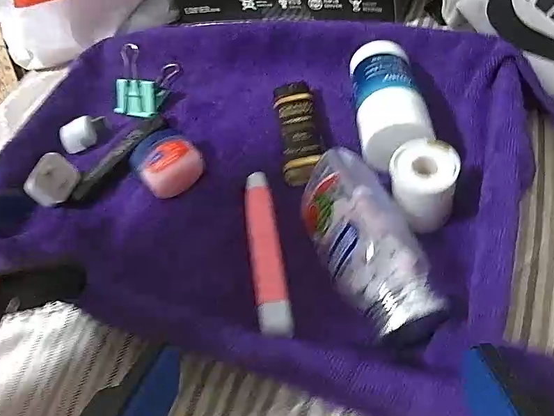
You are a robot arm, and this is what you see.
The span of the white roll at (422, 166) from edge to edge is 2.6 cm.
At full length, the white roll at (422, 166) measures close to 4.2 cm.
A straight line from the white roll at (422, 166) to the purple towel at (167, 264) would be 13.2 cm long.
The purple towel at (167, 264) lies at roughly 20.6 cm from the camera.
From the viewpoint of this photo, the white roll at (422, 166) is 18.2 cm away.
